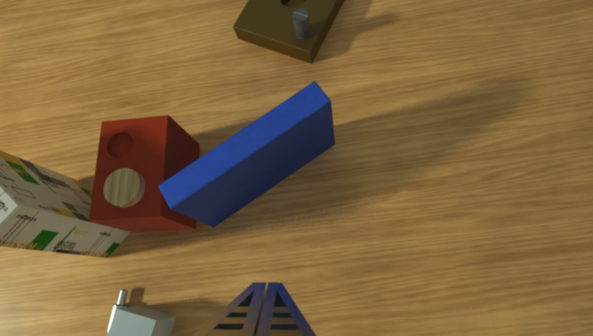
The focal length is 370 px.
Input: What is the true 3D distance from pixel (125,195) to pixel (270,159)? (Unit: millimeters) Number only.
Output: 92
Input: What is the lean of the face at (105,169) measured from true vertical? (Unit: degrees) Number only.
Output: 90
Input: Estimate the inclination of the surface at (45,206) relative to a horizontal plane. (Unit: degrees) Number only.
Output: 90
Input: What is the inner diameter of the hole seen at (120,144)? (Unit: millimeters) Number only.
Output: 19
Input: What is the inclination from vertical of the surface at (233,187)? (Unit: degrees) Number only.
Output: 0
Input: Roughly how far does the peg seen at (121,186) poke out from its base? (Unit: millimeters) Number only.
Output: 6
